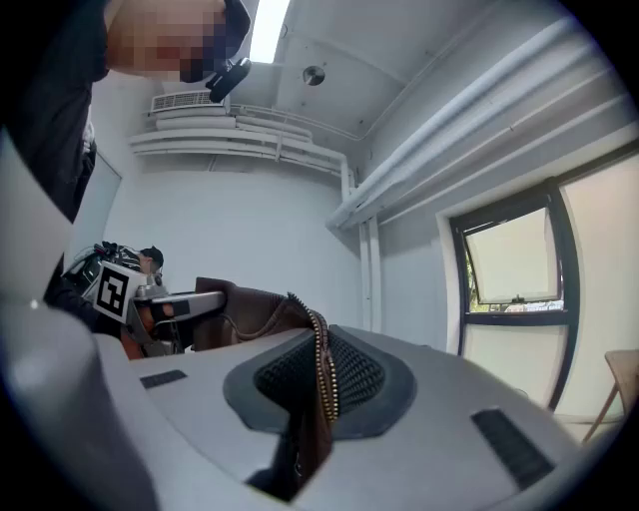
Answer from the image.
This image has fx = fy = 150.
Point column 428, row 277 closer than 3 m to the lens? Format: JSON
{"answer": true}

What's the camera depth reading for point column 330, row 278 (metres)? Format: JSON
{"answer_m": 1.86}

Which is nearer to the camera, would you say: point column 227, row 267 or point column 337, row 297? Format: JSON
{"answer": "point column 227, row 267"}

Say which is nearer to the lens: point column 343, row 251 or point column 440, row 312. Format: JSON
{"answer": "point column 440, row 312"}

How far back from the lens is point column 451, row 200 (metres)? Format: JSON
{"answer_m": 0.93}

